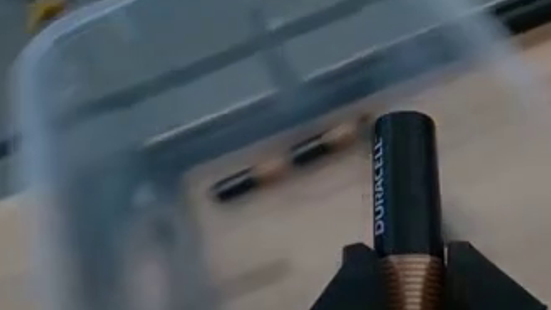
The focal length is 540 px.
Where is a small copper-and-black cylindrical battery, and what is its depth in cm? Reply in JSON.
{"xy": [407, 215], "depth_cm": 9.9}
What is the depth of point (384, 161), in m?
0.106
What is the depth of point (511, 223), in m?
0.320
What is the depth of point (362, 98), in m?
0.387
